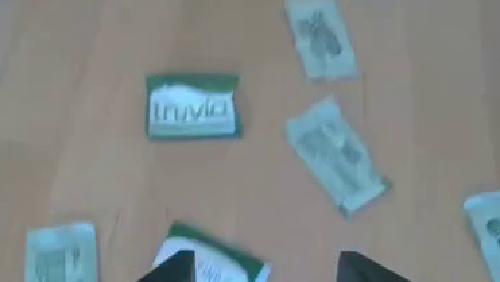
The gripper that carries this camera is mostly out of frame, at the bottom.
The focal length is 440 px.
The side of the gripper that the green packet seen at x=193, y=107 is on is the left.
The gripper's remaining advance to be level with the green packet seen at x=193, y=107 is 146 millimetres.
